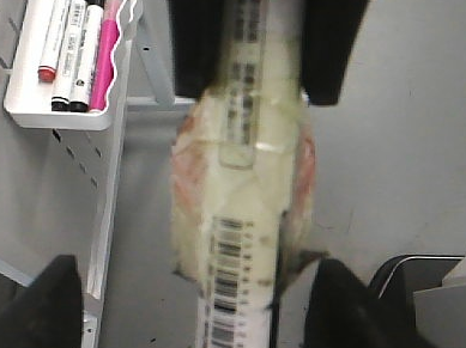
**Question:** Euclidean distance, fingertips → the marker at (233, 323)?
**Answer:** ~19 mm

